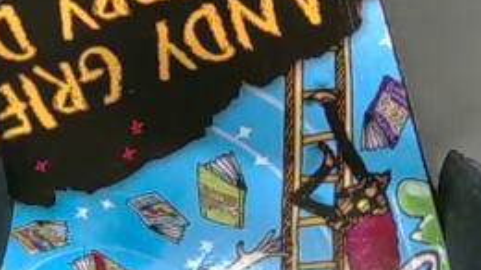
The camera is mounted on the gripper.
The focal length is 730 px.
Input: I'd like the distance from the camera to the book at (221, 178). Roughly is fine.
Output: 141 mm
Input: What is the longest dimension of the book at (221, 178)? Roughly is fine.
Output: 14 mm
